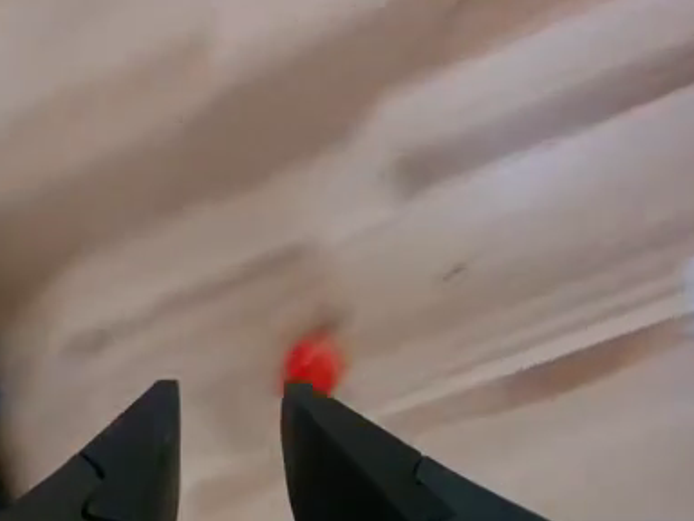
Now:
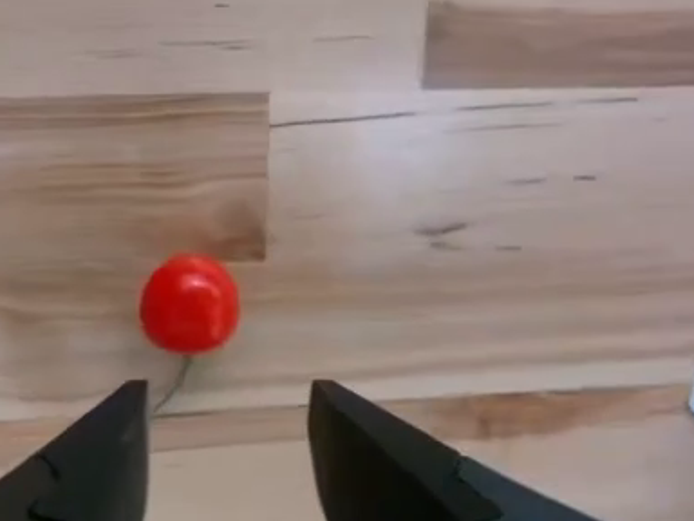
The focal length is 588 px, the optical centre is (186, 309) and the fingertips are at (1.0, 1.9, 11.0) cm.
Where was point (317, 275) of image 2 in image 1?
[387, 325]
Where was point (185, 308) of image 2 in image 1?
[309, 370]
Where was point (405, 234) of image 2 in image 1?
[431, 282]
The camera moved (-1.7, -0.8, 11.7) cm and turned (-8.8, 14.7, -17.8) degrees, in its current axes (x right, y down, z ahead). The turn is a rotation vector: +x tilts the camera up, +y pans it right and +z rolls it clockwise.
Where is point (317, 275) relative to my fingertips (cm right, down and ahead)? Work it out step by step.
Same point in image 1: (387, 325)
Lens distortion: small
With the camera's turn undone = (387, 325) rotated by (8.8, -14.7, 17.8) degrees = (231, 272)
Parallax in x = 231 - 317 = -86 px
Pixels from centre = 231 - 186 = 45 px
Depth = (focal length · move right - pixels from centre · move ahead) / parallax = (588 · (-1.7) - 45 · 11.7) / (-86) = (-999.6 - 526.5) / (-86) = -1526.1 / (-86) = 17.7 cm
Right of the camera = (x - centre x) · depth / focal length = (317 - 186) · 17.7 / 588 = 3.9 cm
Down from the camera = (y - centre y) · depth / focal length = (275 - 309) · 17.7 / 588 = -1.0 cm
Offset = (right, down, depth) - fingertips = (3.9, -1.0, 17.7) - (1.0, 1.9, 11.0) = (2.9, -2.9, 6.7) cm
Is that point where the fingertips would close? no
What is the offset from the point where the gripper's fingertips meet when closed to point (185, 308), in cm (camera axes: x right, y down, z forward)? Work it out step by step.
Same point in image 1: (309, 370)
Lens distortion: small
With the camera's turn undone = (309, 370) rotated by (8.8, -14.7, 17.8) degrees = (148, 291)
Parallax in x = 148 - 185 = -37 px
Pixels from centre = 148 - 186 = -38 px
Depth = (focal length · move right - pixels from centre · move ahead) / parallax = (588 · (-1.7) - (-38) · 11.7) / (-37) = (-999.6 - (-444.6)) / (-37) = -555 / (-37) = 15.0 cm
Right of the camera = (x - centre x) · depth / focal length = (185 - 186) · 15.0 / 588 = 0.0 cm
Down from the camera = (y - centre y) · depth / focal length = (308 - 309) · 15.0 / 588 = 0.0 cm
Offset = (right, down, depth) - fingertips = (0.0, 0.0, 15.0) - (1.0, 1.9, 11.0) = (-1.0, -1.9, 4.0) cm
Is that point where the fingertips would close? no
